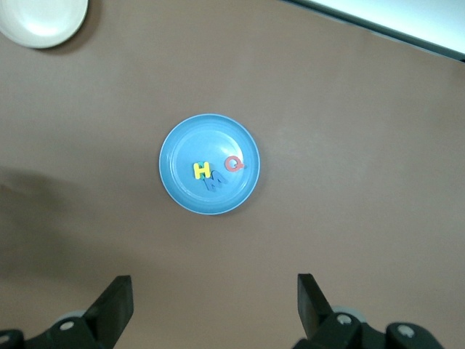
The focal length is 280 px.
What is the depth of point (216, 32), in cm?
55.9
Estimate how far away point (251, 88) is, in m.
0.564
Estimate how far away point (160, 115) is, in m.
0.571
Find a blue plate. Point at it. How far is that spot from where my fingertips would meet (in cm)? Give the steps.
Where the fingertips would meet: at (215, 278), depth ≈ 16.4 cm
Blue plate: at (211, 138), depth ≈ 56.5 cm
Ahead = object depth - fingertip depth = 56.5 - 16.4 = 40.1 cm
Right of the fingertips ≈ -3.5 cm
Down from the fingertips ≈ -13.4 cm
Straight-line distance = √(ahead² + right² + down²) = √(40.1² + (-3.5)² + (-13.4)²) = 42.4 cm
